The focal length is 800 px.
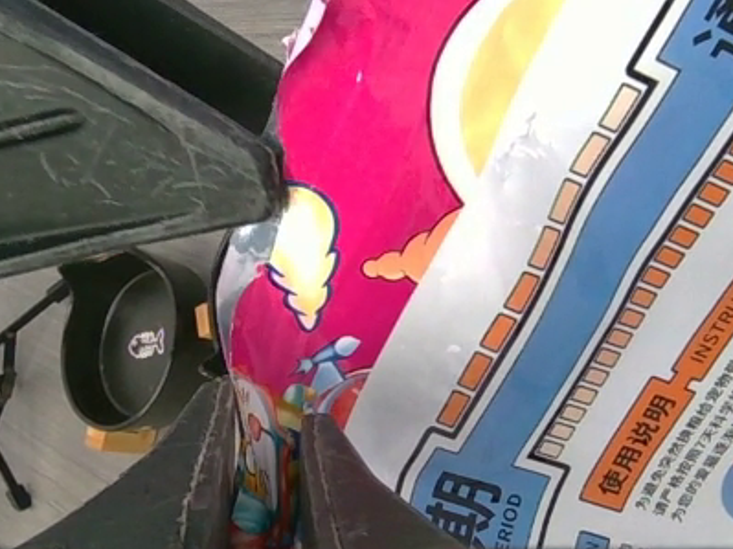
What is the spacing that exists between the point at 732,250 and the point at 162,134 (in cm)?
10.3

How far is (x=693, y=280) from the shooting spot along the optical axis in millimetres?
150

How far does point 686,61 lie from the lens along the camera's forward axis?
13.3cm

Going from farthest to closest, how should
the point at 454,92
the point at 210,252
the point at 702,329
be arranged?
1. the point at 210,252
2. the point at 702,329
3. the point at 454,92

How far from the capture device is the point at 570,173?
0.132 metres

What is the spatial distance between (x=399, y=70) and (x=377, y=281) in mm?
33

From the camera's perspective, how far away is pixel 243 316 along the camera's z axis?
13.2 centimetres

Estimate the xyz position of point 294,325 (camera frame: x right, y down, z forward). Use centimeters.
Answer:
(-1.2, 0.9, 13.2)

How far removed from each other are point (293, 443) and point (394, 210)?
0.042 meters

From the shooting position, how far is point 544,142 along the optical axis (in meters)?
0.130

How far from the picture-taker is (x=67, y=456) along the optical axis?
2.039 feet

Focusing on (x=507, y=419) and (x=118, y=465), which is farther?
(x=118, y=465)

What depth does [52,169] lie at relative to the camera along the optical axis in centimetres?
13.6

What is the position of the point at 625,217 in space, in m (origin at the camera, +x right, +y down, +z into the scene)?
(0.043, -0.009, 0.139)

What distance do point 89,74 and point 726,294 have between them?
0.120 m

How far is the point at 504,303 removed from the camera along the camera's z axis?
0.137 meters

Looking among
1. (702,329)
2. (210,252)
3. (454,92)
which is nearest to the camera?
(454,92)

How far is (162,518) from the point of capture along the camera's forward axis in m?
0.088

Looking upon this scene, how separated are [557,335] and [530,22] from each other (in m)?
0.052

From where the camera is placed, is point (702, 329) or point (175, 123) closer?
point (175, 123)

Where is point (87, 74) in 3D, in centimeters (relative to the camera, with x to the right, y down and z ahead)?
(-4.5, -3.3, 12.8)

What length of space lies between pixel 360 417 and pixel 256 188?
4.3cm
